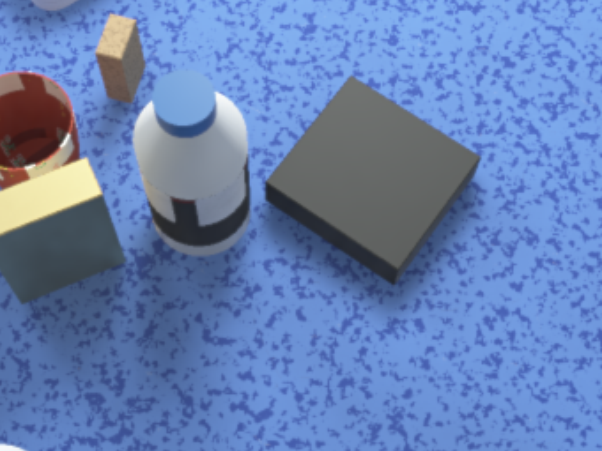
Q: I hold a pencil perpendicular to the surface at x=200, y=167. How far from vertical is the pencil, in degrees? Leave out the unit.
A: 59
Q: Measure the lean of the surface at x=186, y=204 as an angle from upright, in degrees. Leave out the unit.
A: 0
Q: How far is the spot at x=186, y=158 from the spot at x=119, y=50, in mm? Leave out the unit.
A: 118
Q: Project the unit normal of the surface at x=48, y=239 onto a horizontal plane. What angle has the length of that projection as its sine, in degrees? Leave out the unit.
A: 90
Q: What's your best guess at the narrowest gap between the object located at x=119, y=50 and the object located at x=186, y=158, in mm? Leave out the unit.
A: 53
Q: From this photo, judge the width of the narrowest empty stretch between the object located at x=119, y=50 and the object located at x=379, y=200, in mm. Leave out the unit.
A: 102
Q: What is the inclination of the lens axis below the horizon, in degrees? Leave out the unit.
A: 67
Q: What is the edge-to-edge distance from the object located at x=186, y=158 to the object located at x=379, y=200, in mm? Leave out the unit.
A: 9
